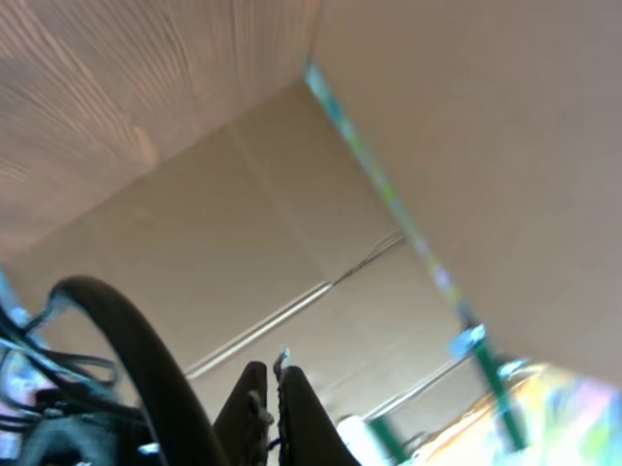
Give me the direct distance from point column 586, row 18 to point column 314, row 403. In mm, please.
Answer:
They're about 415 millimeters apart.
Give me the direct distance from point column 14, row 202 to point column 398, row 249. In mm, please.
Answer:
They're about 766 millimeters apart.
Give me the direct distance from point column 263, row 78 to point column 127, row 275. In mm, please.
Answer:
They're about 511 millimeters apart.
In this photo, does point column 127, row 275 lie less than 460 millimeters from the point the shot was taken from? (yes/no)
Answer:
no
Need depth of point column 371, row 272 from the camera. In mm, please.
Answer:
It's roughly 969 millimeters from the lens.
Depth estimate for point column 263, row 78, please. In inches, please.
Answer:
About 33.0 inches.
